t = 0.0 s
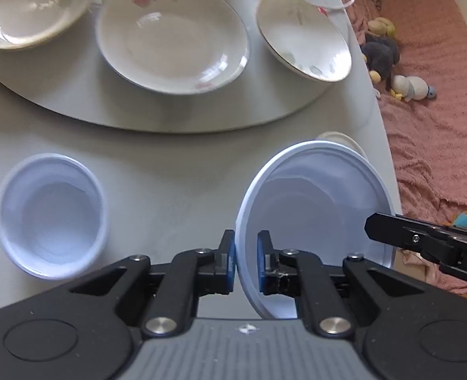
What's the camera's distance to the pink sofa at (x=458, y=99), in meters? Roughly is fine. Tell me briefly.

Approximately 1.13 metres.

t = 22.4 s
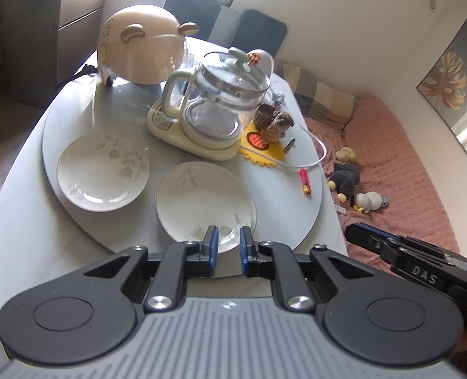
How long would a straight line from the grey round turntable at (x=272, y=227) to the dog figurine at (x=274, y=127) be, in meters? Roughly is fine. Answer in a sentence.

It comes to 0.28 metres.

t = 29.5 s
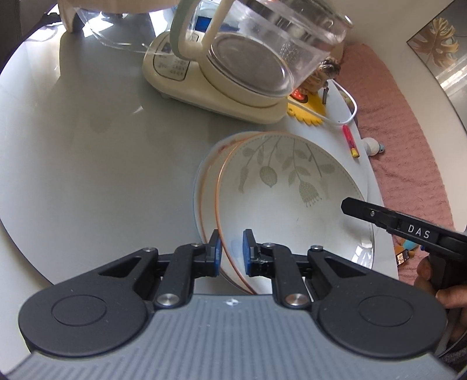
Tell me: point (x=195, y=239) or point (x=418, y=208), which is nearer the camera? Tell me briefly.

Point (x=195, y=239), by the look of it.

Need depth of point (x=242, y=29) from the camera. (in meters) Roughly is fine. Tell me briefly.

0.21 metres.

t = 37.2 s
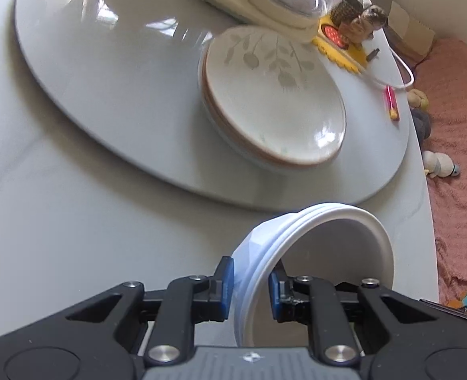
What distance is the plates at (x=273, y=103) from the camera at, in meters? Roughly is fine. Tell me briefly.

Roughly 0.35 metres.

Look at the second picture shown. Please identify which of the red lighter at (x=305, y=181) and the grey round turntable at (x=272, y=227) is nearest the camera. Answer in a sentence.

The grey round turntable is in front.

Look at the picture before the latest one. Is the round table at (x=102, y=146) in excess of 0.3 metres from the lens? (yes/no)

No.

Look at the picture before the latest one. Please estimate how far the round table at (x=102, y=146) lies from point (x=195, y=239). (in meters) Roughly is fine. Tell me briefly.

Looks like 0.15 metres.

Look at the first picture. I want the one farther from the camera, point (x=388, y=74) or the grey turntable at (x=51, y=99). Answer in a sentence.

It would be point (x=388, y=74).

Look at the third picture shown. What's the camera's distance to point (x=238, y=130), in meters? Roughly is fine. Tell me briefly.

Looks like 0.31 metres.

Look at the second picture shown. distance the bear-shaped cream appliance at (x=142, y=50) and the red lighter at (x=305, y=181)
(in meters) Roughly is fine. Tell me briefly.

About 0.55 metres, straight-line.

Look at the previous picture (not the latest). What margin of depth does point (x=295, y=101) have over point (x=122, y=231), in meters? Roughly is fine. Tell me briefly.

Estimated 0.21 metres.

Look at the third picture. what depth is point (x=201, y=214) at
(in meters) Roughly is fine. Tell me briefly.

0.17 metres.

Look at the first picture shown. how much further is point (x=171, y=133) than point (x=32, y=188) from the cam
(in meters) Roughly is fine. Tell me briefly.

0.09 metres farther.

